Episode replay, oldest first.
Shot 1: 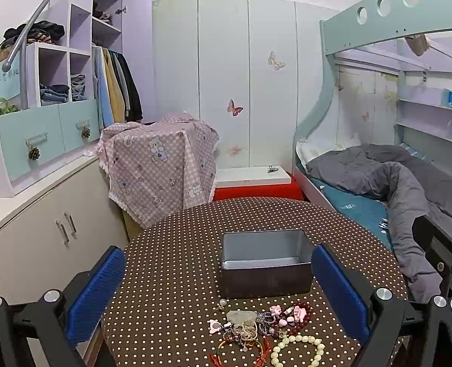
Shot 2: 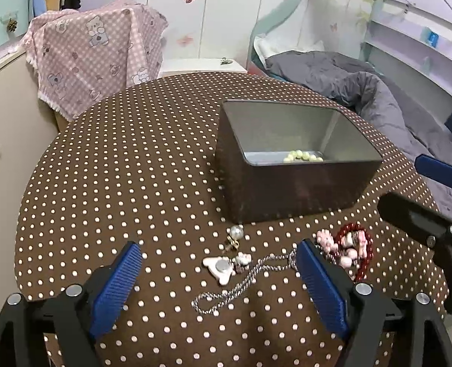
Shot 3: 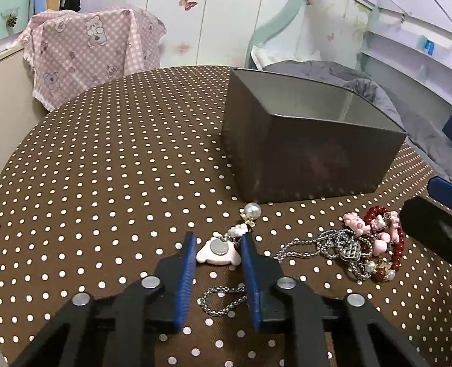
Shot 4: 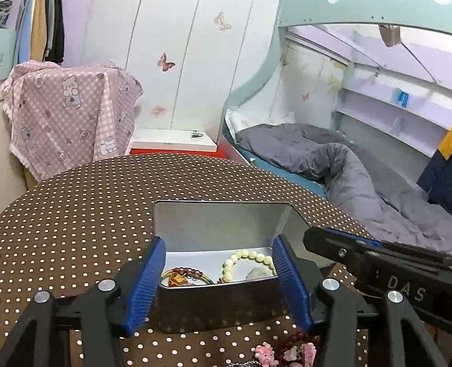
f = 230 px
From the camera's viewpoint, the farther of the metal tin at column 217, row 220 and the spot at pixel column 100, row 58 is the spot at pixel column 100, row 58.
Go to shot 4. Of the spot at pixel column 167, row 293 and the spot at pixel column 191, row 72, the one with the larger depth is the spot at pixel column 191, row 72.
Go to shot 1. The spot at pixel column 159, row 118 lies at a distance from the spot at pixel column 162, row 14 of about 0.87 metres.
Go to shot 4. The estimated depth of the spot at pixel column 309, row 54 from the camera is 1.66 metres.
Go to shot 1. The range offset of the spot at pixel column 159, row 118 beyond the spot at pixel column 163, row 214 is 0.54 metres.
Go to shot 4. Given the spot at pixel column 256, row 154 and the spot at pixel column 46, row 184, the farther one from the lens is the spot at pixel column 256, row 154.
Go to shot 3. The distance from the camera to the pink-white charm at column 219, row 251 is 0.12 metres.
